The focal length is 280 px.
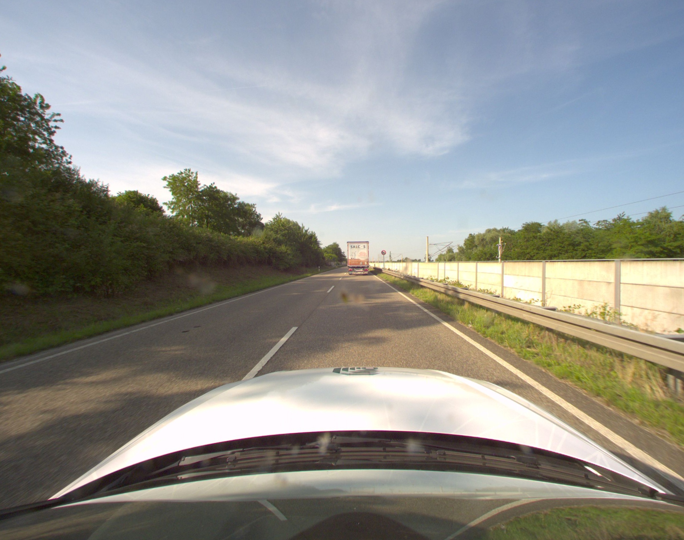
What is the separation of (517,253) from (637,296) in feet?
225

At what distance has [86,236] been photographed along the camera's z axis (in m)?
10.9

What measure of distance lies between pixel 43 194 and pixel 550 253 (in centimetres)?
7978

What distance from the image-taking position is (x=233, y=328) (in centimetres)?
676

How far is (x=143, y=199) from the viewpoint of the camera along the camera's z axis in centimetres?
3526

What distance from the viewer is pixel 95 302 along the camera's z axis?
9.78 metres

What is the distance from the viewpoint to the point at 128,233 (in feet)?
42.1

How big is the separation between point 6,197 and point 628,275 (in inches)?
891

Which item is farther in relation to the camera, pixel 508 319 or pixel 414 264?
pixel 414 264

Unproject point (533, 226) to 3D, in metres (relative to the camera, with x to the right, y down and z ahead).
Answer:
(52.78, -11.90, 74.03)

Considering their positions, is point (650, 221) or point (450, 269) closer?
point (450, 269)

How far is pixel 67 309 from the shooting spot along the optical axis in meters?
8.61

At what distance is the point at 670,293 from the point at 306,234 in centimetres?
5090

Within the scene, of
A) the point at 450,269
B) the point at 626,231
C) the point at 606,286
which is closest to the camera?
the point at 606,286

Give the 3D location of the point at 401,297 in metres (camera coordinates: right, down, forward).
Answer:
(2.68, 1.21, 12.26)

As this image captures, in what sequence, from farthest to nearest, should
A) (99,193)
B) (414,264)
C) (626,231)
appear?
(626,231)
(414,264)
(99,193)

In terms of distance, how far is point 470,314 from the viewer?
754cm

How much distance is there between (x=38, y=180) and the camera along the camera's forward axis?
1095 centimetres

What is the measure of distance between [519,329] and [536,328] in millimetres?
419

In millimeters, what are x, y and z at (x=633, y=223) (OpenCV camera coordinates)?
(60694, -9676, 55226)

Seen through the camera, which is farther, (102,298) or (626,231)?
(626,231)

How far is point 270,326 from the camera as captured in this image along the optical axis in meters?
6.94

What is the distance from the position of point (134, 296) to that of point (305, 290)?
25.7ft
